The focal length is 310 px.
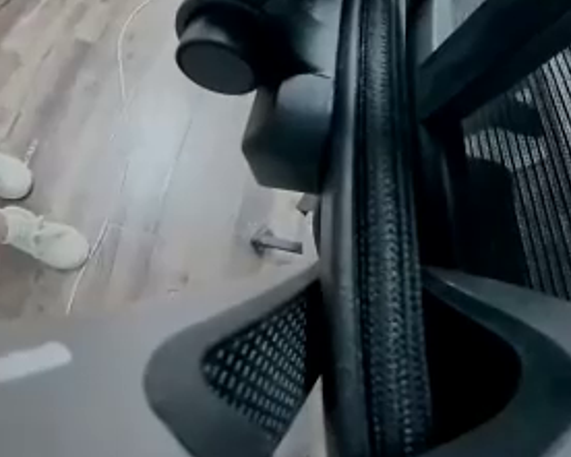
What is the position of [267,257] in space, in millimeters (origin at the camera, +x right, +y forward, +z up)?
(-54, 1025, -89)

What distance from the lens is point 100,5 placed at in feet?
2.92

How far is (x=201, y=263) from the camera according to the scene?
0.96 m

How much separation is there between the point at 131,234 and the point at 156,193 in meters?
0.13

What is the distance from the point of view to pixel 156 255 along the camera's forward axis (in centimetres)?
92.0

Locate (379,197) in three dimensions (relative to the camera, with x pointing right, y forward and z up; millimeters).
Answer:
(27, 90, 8)

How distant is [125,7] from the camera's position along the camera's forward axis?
3.025ft

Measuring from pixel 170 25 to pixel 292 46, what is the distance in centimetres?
117.2

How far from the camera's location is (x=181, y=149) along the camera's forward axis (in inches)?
38.18

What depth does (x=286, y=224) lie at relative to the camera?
3.468 feet

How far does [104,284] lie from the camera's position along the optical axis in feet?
2.84

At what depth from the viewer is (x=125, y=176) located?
0.91 meters

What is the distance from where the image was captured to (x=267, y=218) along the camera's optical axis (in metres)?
1.04

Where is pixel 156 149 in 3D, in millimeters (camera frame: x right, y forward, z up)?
(-397, 942, 215)
